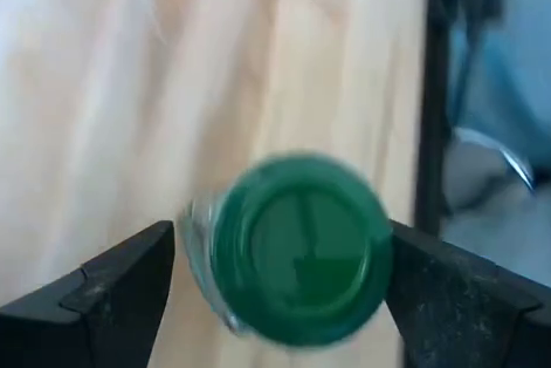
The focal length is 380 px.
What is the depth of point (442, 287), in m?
0.073
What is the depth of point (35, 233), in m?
0.173
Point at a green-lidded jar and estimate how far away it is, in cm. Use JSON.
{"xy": [288, 236], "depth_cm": 8.6}
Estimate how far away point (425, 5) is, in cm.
24.5
